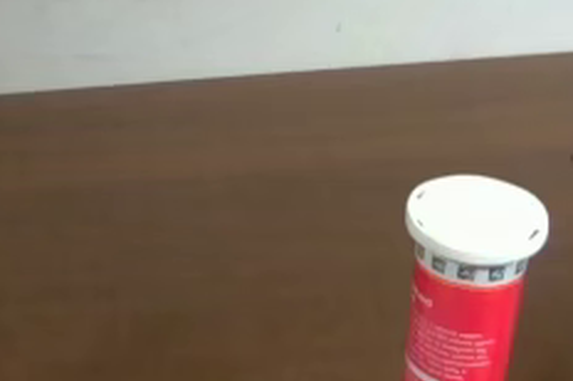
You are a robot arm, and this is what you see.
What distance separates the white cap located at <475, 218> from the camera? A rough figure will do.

8 in

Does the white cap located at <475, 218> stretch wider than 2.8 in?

no

